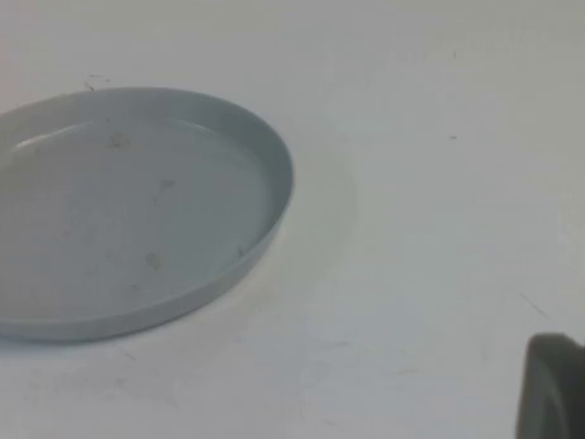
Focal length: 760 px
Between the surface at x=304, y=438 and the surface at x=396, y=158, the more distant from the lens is the surface at x=396, y=158.
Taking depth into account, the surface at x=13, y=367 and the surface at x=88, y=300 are 0.042 metres apart.
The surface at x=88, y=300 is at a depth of 0.323 metres.
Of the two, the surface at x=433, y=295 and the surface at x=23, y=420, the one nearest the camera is the surface at x=23, y=420.
